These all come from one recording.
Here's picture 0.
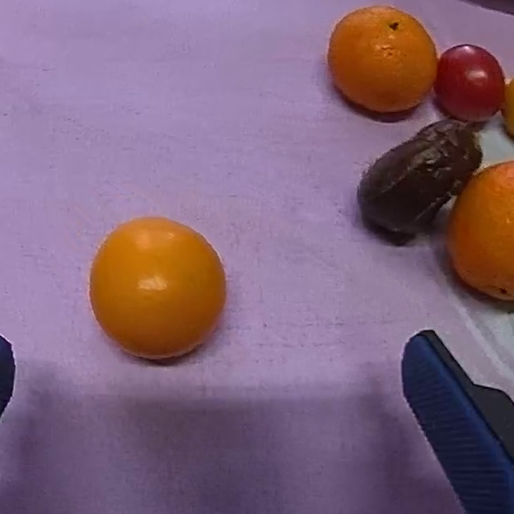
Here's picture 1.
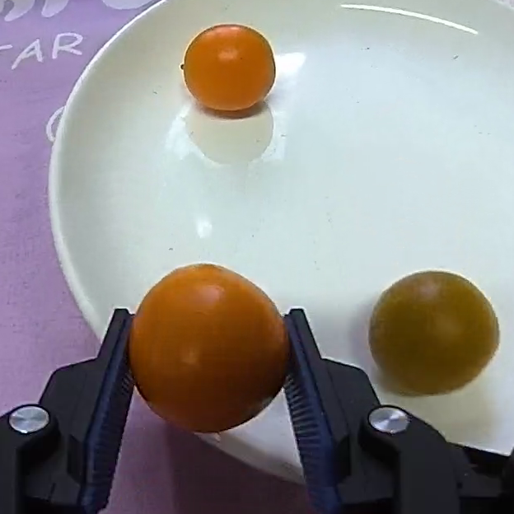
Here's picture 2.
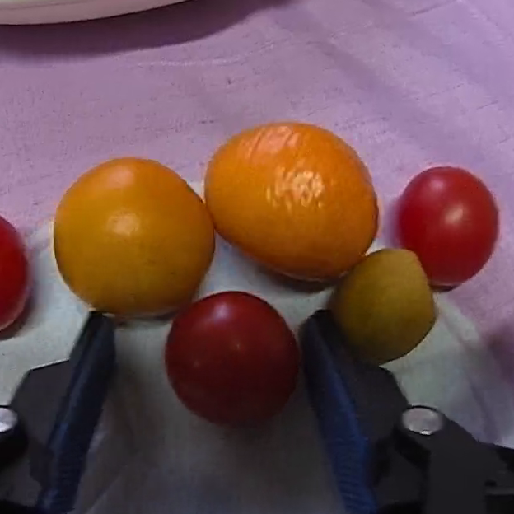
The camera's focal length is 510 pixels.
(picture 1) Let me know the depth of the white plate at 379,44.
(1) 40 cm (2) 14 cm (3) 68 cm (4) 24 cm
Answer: 4
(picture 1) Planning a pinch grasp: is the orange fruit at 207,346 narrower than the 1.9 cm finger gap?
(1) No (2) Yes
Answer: 1
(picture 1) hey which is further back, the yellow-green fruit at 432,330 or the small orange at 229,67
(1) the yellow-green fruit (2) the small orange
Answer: 2
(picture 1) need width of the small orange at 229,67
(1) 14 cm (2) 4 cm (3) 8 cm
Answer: 2
